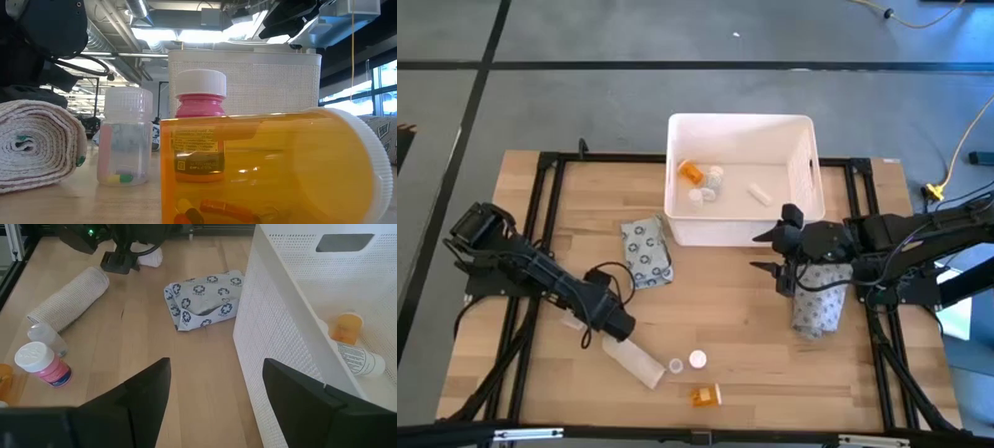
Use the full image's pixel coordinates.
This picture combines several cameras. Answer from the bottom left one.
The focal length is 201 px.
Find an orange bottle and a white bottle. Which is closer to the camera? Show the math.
Orange bottle: at (346, 326), depth: about 38.0 cm
White bottle: at (361, 362), depth: about 32.4 cm
Compare the depths: 32.4 < 38.0
Answer: white bottle
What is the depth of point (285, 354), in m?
0.20
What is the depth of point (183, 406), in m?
0.31
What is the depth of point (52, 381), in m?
0.29
